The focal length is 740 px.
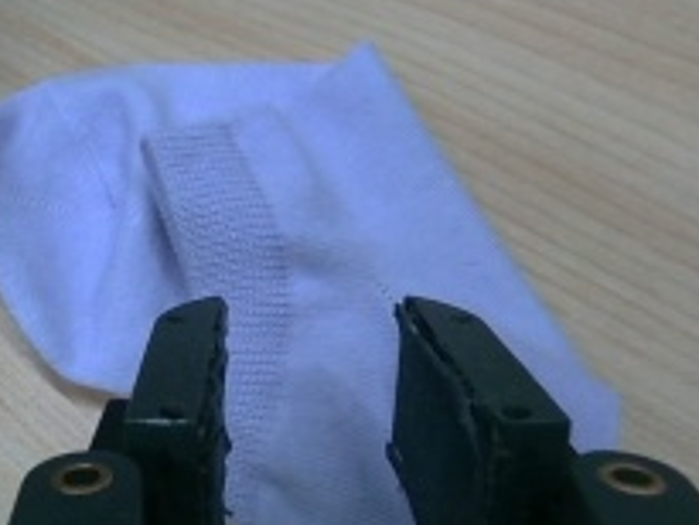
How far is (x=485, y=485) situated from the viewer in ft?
0.238

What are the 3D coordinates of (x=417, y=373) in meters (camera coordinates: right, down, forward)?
(0.008, 0.013, 0.090)

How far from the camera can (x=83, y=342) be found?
0.426 feet

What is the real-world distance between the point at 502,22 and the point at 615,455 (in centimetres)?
13.9

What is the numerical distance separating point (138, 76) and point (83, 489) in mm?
119

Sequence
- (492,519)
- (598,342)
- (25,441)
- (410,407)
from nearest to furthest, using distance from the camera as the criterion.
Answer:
(492,519) → (410,407) → (25,441) → (598,342)

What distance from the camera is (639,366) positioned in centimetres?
14.3

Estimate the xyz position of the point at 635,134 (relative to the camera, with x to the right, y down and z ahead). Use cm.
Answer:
(6.1, -2.8, 17.3)

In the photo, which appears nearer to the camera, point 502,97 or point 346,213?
point 346,213

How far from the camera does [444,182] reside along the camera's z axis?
0.152 meters

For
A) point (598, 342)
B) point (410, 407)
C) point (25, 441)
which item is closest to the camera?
point (410, 407)

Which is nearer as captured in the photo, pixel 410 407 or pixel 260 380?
pixel 410 407

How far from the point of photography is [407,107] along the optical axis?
15.8 cm

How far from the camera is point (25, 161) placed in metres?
0.149

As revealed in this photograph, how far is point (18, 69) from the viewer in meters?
0.171

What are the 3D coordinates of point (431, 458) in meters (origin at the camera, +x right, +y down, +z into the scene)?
(0.009, 0.023, 0.086)

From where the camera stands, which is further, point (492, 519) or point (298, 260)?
point (298, 260)

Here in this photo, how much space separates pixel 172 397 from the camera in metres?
0.072

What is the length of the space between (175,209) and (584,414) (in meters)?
0.074

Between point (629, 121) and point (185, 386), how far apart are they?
13.5 centimetres

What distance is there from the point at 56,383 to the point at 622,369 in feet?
0.342

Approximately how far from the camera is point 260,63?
177 mm
